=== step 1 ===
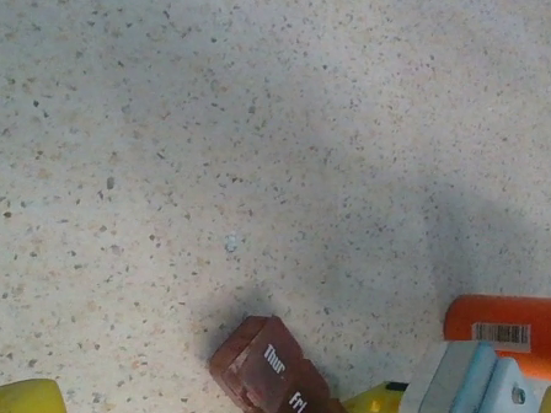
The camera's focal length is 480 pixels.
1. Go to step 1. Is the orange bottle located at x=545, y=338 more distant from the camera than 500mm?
no
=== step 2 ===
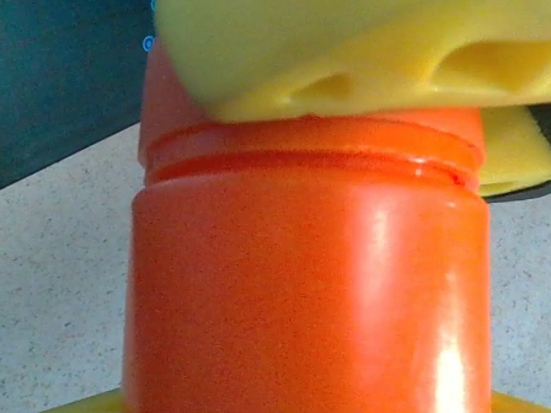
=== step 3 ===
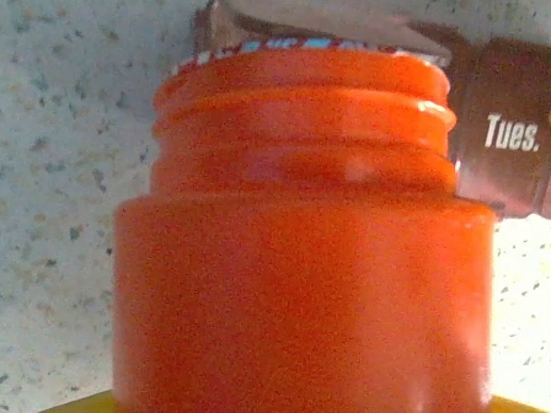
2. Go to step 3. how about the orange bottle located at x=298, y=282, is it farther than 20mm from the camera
yes
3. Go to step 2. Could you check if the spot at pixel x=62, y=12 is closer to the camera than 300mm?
no
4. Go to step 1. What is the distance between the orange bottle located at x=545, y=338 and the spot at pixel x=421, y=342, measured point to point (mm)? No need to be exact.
76
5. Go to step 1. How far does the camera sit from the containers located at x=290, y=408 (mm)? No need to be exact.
222
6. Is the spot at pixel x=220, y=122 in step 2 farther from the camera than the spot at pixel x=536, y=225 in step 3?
no
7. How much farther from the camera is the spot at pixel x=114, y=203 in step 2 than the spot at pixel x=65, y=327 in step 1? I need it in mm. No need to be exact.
280
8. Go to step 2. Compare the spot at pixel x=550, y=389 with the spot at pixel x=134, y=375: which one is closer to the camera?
spot at pixel x=134, y=375
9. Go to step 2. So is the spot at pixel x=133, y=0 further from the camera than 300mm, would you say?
yes
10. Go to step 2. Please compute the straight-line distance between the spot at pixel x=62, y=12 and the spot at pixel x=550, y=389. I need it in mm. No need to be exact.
526
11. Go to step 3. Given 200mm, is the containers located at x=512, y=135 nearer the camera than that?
yes
